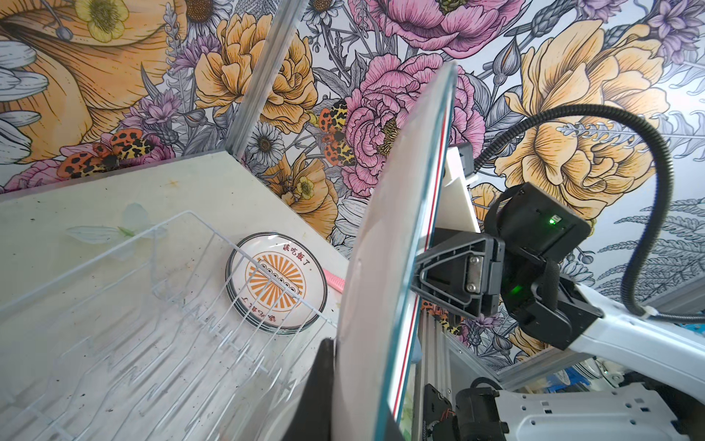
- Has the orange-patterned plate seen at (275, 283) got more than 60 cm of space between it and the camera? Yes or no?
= no
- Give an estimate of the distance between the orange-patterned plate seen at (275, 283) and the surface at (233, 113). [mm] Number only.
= 459
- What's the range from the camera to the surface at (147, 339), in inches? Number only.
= 12.8
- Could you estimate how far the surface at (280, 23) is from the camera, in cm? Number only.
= 57.7
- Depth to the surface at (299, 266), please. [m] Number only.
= 0.531
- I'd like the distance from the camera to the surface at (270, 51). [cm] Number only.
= 60.8
